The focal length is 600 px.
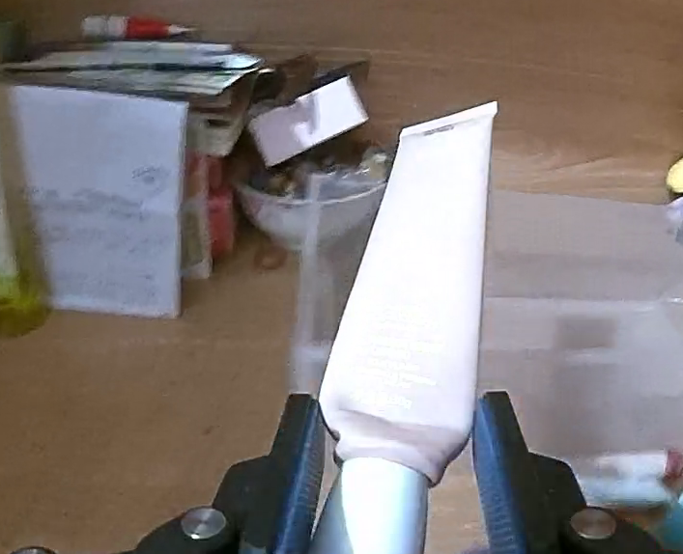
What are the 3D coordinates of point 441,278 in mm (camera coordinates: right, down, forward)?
(23, 0, 136)

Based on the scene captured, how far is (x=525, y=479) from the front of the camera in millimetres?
85

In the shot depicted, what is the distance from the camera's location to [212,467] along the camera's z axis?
0.256m

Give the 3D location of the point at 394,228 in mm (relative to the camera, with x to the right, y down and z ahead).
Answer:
(13, -12, 149)

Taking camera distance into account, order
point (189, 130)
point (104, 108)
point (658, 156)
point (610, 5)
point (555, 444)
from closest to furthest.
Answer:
point (555, 444) < point (104, 108) < point (189, 130) < point (610, 5) < point (658, 156)

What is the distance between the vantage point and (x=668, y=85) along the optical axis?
449mm

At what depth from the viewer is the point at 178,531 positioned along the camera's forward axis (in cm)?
7.6

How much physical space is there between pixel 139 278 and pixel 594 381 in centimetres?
25.4

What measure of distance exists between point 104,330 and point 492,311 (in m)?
0.239

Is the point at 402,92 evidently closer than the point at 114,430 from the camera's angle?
No

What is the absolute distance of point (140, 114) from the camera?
28.7 centimetres

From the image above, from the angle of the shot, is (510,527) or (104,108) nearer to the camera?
(510,527)

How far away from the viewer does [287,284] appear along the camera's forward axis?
1.276 ft

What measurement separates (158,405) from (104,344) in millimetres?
63

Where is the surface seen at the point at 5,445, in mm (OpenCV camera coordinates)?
(-167, 83, 251)

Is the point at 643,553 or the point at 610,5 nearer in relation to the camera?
the point at 643,553

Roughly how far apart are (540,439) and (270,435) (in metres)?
0.125

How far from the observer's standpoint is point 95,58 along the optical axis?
1.062 feet

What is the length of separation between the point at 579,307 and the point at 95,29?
40.1 cm

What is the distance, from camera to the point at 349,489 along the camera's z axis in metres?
0.102

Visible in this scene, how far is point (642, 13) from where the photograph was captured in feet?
1.360

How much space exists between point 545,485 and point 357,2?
0.400 metres

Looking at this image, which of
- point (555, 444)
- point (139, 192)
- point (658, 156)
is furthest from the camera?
point (658, 156)
